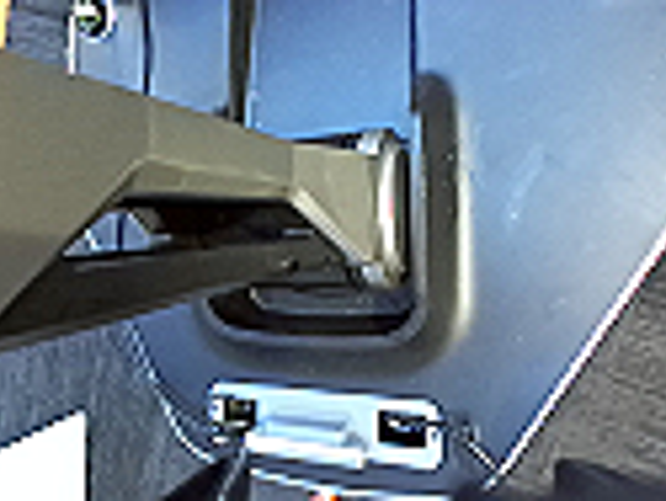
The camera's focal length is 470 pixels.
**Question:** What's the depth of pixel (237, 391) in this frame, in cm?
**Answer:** 46.2 centimetres.

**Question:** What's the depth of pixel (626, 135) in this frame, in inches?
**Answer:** 14.1 inches.

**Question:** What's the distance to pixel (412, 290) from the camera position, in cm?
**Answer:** 43.2 centimetres.

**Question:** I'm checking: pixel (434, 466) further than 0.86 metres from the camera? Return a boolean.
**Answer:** False

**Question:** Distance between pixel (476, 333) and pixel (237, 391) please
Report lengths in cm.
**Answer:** 23.9 centimetres.

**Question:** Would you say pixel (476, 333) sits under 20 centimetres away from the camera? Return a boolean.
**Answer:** False

